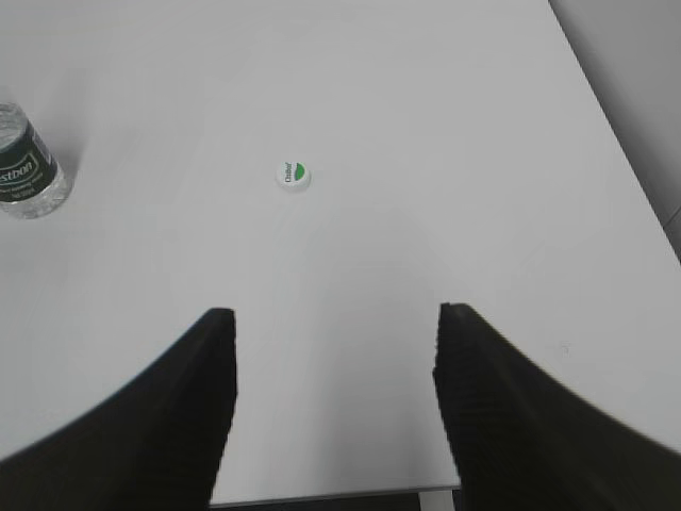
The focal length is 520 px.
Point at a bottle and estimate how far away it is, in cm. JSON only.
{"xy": [34, 183], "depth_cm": 42.8}
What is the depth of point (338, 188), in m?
0.477
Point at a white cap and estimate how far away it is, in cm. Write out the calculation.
Position in the image: (294, 176)
Opposite edges: (277, 176), (310, 176)
Size in pixels = 310 - 277 = 33 px
Actual size ≈ 3.0 cm
Distance = focal length * actual size / size in pixels = 520 * 3.0 / 33 = 47.3 cm
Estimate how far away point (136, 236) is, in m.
0.442
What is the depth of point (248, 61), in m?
0.582
